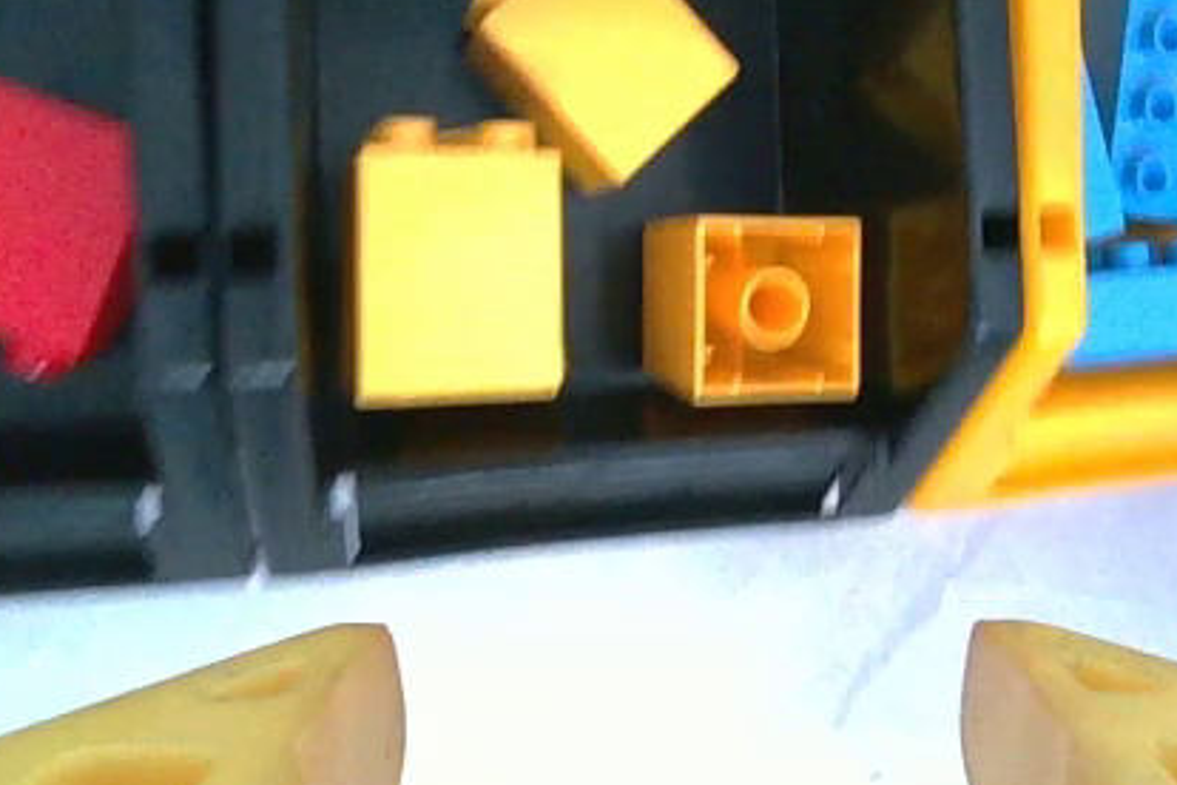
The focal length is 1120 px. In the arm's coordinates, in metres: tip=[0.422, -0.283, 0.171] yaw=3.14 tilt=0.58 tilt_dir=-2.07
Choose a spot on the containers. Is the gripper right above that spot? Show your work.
Containers: pixel (257, 118)
Spot straight below the gripper: (497, 497)
Gap right in the picture ≈ -0.036 m
Gap up in the picture ≈ 0.058 m
Picture right, in the arm's axes = (cos(yaw), sin(yaw)) = (cos(3.14), sin(3.14)) = (-1.000, 0.002)
Picture up, in the arm's axes = (-sin(yaw), cos(yaw)) = (-0.002, -1.000)
Move = gap right * picture right + gap up * picture up = -0.036 * (-1.000, 0.002) + 0.058 * (-0.002, -1.000) = (0.036, -0.058) m
New position = tip + move = (0.422, -0.283) + (0.036, -0.058) = (0.458, -0.341) m
Distance to move = sqrt(0.036^2 + (-0.058)^2) = 0.068 m
Lined up (within 0.02 m)? 0.068 >= 0.02, so no
